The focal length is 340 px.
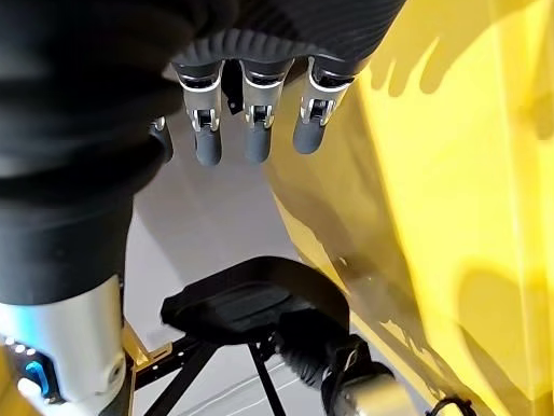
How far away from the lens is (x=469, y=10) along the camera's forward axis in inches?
6.10

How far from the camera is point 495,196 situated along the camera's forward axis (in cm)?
19.5

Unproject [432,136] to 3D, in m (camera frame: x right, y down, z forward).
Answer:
(0.089, -0.042, 0.212)

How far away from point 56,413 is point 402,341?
1.276ft

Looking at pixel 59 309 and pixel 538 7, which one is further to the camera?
pixel 538 7

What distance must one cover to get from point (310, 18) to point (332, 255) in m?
0.424

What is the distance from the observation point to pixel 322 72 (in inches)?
5.03

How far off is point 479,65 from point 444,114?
3.4 cm

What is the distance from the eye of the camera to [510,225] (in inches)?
7.67

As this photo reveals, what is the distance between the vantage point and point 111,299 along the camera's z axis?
0.068 metres

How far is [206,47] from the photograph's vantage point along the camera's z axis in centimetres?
8.1

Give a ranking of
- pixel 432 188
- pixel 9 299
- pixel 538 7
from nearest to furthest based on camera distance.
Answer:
pixel 9 299 < pixel 538 7 < pixel 432 188

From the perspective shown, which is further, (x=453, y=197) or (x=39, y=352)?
(x=453, y=197)

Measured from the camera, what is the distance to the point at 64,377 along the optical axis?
69 millimetres

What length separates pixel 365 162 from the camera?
0.946 ft

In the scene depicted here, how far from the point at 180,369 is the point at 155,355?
53 millimetres

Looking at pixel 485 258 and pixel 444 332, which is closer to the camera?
pixel 485 258

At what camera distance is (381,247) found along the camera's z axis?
341 mm

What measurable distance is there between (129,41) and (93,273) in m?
0.041

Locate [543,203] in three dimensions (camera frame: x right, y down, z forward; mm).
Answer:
(121, -2, 173)

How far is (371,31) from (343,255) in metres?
0.379

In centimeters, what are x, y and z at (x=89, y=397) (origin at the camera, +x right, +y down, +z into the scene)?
(-4.3, 4.4, 7.5)

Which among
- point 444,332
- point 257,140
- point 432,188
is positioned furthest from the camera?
point 444,332
